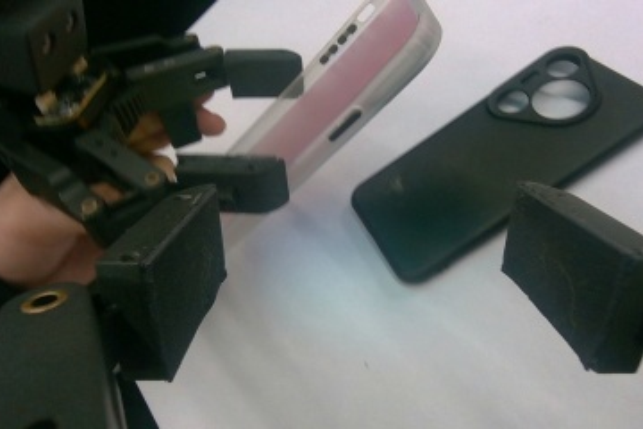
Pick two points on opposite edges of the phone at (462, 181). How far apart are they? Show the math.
True span ≈ 16.3 cm
Edge pixels: (375, 241), (621, 75)
Apparent span = √((621 − 375)² + (241 − 75)²) = 297 px
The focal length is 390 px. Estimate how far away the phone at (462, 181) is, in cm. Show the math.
Depth = focal length × true span / apparent span = 390 × 16.3 / 297 = 21.4 cm
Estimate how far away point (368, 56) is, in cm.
15.4
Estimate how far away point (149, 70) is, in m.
0.185
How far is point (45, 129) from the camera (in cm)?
15.3
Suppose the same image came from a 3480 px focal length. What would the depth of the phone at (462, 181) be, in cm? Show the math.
Depth = focal length × true span / apparent span = 3480 × 16.3 / 297 = 191.0 cm
